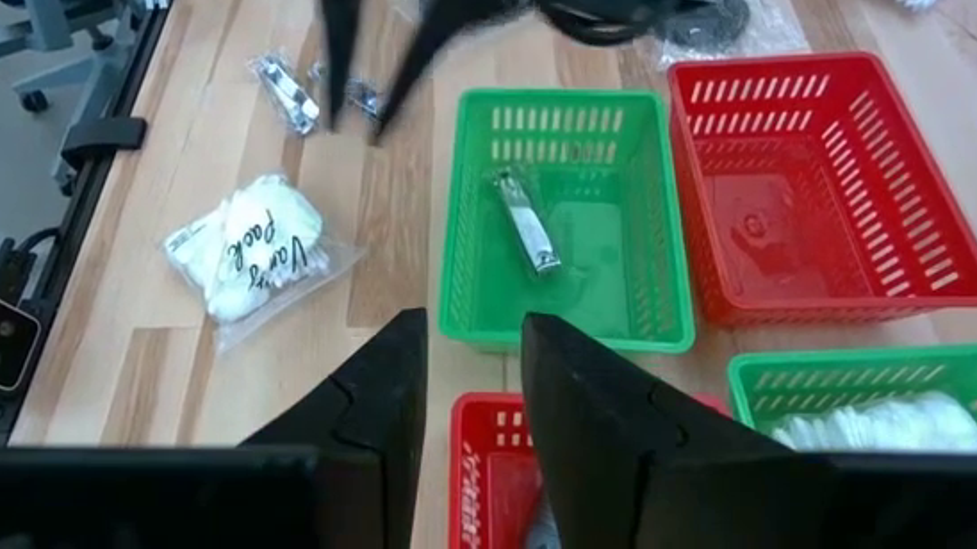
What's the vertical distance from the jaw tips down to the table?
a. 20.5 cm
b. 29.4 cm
a
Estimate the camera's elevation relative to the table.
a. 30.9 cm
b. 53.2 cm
a
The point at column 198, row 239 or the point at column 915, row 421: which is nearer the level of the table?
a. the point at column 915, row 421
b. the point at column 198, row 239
b
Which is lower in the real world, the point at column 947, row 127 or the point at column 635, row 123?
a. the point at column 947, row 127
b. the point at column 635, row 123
a
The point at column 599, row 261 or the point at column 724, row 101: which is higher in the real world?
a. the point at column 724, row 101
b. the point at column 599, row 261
a
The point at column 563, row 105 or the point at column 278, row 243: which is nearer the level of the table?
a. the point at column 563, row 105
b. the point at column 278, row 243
b
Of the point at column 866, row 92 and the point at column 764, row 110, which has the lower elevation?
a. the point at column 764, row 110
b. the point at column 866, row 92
a
